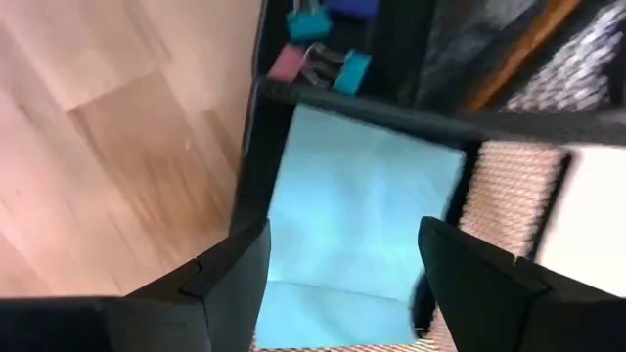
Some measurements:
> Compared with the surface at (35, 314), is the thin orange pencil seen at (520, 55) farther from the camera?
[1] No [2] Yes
[2] Yes
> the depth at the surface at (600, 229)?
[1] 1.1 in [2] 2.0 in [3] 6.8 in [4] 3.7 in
[3] 6.8 in
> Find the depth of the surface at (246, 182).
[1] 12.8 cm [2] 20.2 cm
[1] 12.8 cm
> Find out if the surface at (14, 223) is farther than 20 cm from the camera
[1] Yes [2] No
[2] No
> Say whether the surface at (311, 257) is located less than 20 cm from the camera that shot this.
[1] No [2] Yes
[2] Yes
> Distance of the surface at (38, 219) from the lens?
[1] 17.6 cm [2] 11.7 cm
[2] 11.7 cm
